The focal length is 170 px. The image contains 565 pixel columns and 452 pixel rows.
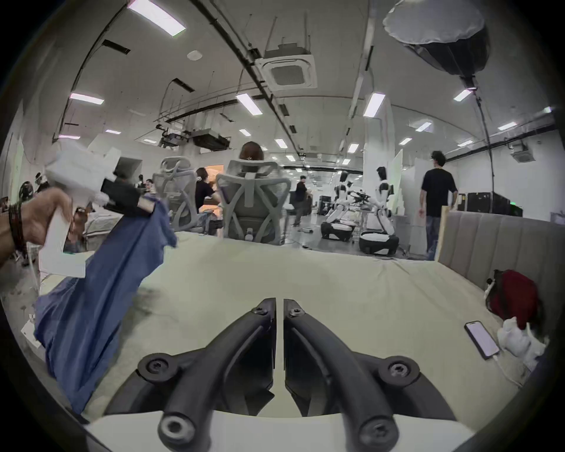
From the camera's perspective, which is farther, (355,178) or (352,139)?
(355,178)

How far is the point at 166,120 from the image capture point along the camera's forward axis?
188.35 inches

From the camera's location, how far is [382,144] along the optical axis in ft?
15.391

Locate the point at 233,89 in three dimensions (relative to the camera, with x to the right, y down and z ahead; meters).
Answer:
(-1.652, -4.549, 4.218)

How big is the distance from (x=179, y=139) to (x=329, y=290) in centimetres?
795.8

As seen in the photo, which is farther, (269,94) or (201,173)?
(269,94)

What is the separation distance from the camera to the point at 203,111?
13.320 feet

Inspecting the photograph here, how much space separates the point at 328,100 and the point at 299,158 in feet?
10.596

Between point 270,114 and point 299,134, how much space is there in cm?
190.7

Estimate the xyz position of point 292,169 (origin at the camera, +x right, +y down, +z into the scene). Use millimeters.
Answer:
(481, -2692, 7619)

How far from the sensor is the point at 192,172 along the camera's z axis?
132.7cm

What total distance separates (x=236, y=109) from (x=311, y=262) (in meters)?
7.294

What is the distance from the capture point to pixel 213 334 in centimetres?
29.3

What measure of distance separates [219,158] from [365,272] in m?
7.531

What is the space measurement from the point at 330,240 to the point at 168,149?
7.287 meters

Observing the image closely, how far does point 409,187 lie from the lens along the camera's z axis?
8.375ft

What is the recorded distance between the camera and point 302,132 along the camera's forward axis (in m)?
7.171

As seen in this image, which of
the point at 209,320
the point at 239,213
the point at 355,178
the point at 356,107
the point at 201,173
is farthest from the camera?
the point at 355,178

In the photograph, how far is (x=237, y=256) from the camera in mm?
803

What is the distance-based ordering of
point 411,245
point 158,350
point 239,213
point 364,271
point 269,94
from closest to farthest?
point 158,350
point 364,271
point 239,213
point 411,245
point 269,94

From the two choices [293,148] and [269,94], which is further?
[293,148]

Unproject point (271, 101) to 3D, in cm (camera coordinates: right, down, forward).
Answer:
(-31.9, -341.9, 378.5)

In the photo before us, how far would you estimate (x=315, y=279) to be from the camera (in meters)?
0.614
